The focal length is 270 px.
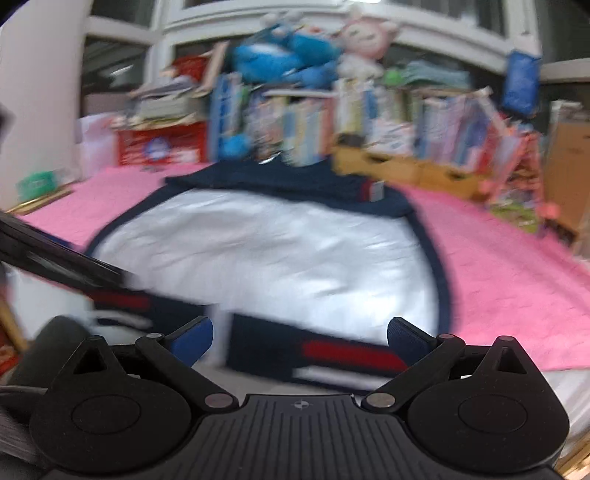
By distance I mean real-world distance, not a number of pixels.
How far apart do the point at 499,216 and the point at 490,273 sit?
0.343m

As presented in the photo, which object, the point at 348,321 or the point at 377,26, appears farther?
the point at 377,26

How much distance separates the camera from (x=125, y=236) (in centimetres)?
27.2

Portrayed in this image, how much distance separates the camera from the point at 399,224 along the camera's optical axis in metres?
0.379

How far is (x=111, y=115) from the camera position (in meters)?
0.682

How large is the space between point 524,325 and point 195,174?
0.618 meters

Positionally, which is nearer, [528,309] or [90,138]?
[528,309]

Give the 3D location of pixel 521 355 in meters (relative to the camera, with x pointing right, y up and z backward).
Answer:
(0.071, -0.032, -0.064)

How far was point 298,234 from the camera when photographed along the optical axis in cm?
31.0

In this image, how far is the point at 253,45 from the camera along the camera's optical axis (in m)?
0.611

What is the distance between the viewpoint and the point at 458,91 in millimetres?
597

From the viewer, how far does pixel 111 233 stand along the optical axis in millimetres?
289

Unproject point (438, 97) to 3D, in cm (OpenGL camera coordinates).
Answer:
(38.3, 44.0, -61.2)

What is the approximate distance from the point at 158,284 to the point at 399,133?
685mm

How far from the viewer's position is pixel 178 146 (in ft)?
2.434

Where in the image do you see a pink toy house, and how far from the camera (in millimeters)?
[516, 177], 482 millimeters

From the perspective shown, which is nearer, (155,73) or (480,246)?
(480,246)

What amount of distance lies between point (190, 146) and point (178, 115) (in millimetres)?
112
